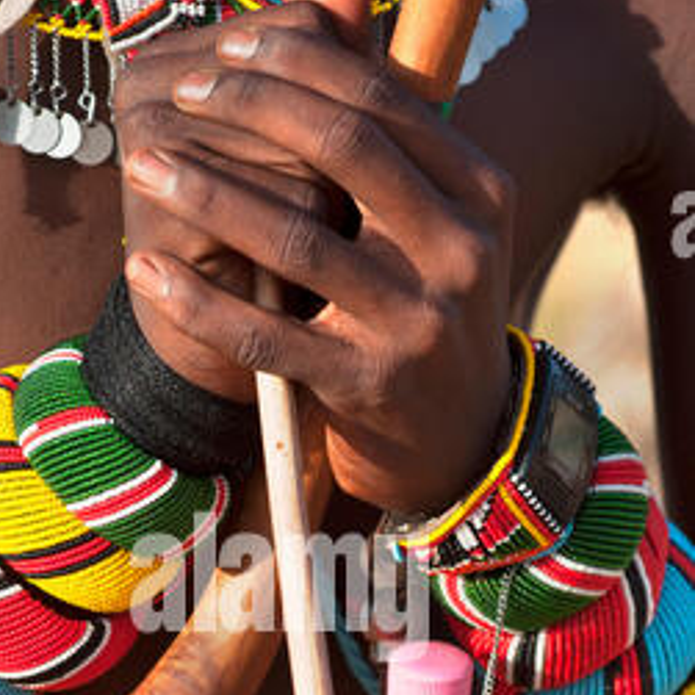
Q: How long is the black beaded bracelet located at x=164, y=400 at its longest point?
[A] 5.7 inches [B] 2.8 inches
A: [B] 2.8 inches
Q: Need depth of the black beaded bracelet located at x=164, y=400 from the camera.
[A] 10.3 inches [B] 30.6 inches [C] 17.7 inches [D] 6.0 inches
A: [B] 30.6 inches
